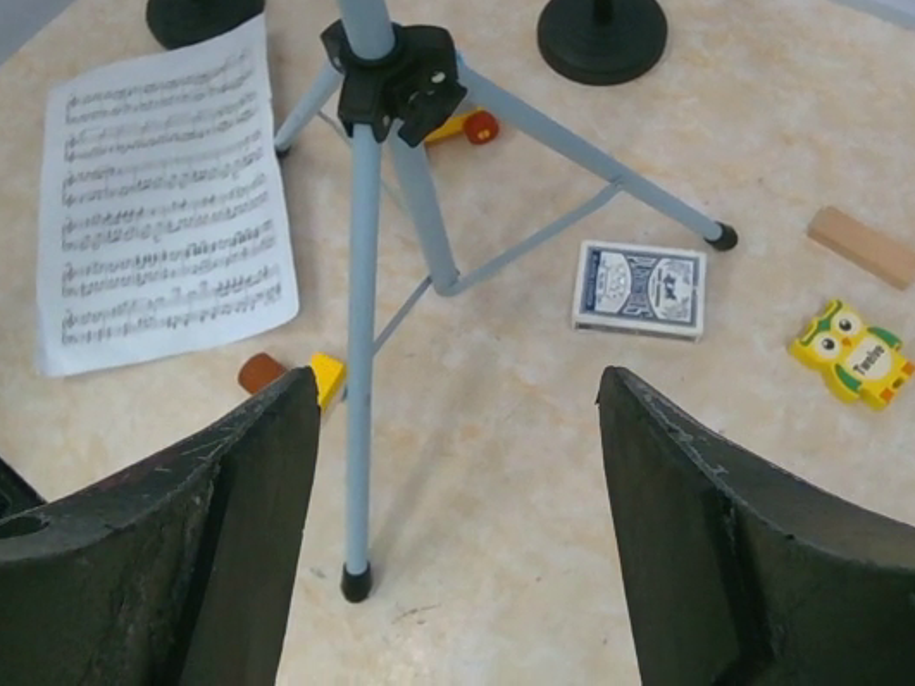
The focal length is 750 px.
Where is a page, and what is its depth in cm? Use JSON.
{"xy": [164, 255], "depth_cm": 59.1}
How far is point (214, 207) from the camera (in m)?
0.605
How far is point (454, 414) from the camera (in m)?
0.522
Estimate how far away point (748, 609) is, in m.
0.071
